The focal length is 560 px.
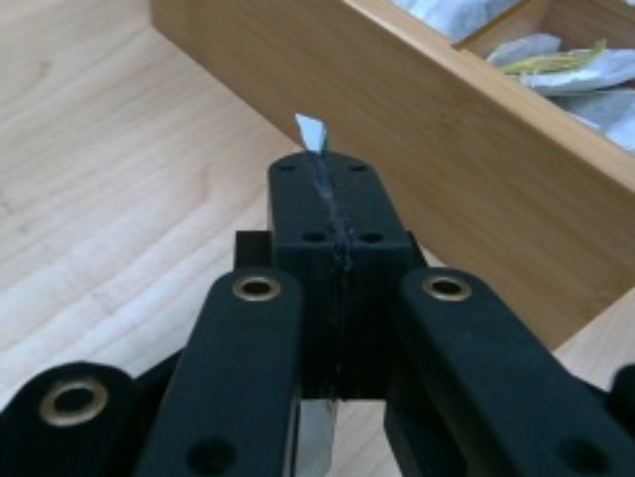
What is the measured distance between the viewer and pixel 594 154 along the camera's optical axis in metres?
0.15

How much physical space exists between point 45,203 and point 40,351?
0.196 ft

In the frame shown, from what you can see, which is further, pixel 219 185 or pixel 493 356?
pixel 219 185

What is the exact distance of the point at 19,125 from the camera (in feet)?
0.73

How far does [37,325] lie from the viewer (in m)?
0.18

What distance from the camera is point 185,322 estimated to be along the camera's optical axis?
7.38 inches

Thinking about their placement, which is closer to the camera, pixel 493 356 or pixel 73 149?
pixel 493 356

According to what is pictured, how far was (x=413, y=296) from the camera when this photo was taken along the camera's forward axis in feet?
0.26

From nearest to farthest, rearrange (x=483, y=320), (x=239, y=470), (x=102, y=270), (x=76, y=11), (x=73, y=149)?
1. (x=239, y=470)
2. (x=483, y=320)
3. (x=102, y=270)
4. (x=73, y=149)
5. (x=76, y=11)

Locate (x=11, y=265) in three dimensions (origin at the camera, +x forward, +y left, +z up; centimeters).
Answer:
(18.9, 10.7, -1.0)

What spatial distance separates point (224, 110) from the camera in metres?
0.24

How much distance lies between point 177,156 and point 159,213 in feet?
0.10

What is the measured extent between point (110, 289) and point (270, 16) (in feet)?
0.38

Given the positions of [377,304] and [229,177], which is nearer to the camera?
[377,304]

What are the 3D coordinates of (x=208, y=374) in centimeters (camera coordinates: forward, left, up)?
(6.2, 1.2, -1.5)

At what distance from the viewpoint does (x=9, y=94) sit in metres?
0.23

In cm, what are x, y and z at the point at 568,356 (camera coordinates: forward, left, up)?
(20.3, -8.6, -4.1)

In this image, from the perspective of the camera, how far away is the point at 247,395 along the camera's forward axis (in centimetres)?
5.9

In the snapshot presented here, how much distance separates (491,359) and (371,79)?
0.454 feet

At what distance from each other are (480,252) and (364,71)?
73 millimetres

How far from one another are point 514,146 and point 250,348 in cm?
12.2

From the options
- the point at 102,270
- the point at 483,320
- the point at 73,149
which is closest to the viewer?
the point at 483,320

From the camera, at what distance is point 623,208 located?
15.1cm
